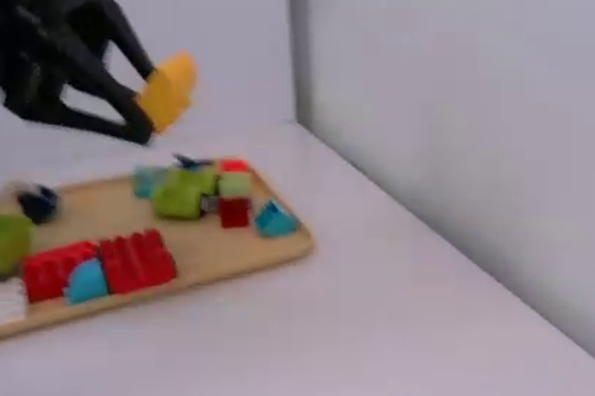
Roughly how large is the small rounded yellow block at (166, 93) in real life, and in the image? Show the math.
True size ≈ 4.8 cm
Endpoints: (148, 117), (193, 60)
Apparent size = √((193 - 148)² + (117 - 60)²) = 73 px
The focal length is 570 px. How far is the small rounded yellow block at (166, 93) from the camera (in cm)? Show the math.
Depth = focal length × true size / apparent size = 570 × 4.8 / 73 = 37.5 cm
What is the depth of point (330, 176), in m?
0.755
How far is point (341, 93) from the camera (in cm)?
80.1
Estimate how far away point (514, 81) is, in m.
0.508
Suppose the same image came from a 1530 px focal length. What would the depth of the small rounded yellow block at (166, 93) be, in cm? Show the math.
Depth = focal length × true size / apparent size = 1530 × 4.8 / 73 = 100.6 cm
